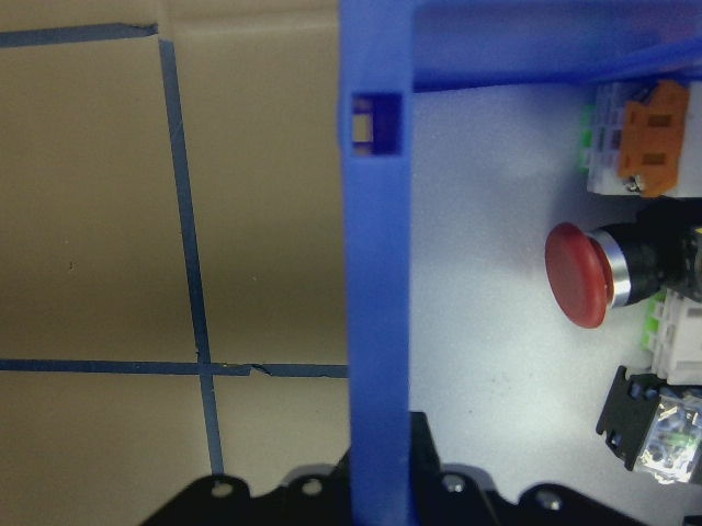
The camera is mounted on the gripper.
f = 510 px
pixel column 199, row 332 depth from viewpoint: 14.8in
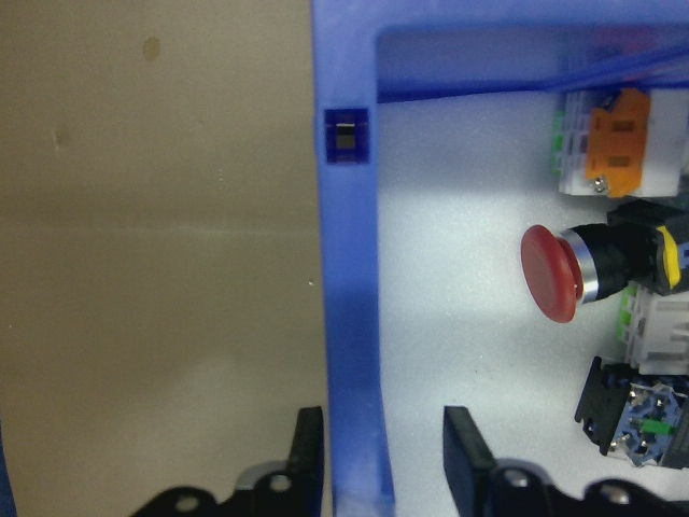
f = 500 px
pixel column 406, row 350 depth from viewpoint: 8.9in
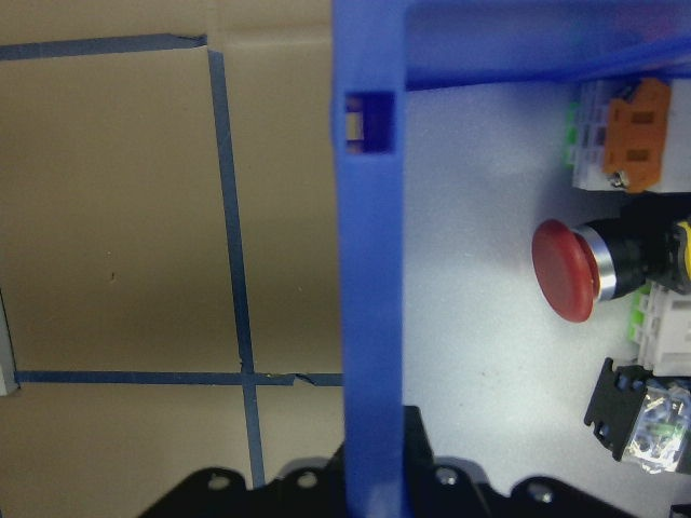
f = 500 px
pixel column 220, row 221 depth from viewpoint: 13.8in
